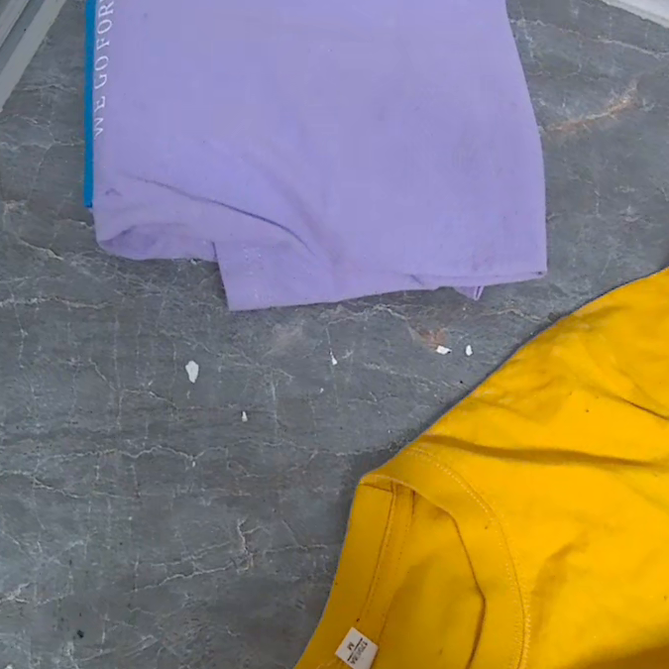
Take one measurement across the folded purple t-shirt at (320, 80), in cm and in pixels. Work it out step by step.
True size ≈ 22.1 cm
Endpoints: (87, 80), (525, 80)
Size in pixels = 525 − 87 = 438 px
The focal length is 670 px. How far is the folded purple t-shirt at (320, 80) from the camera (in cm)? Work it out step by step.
Distance = focal length × true size / size in pixels = 670 × 22.1 / 438 = 33.8 cm
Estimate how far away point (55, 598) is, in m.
0.291
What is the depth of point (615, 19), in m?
0.438
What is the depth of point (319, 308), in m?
0.348
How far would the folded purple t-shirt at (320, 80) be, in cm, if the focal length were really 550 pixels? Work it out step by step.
Distance = focal length × true size / size in pixels = 550 × 22.1 / 438 = 27.8 cm
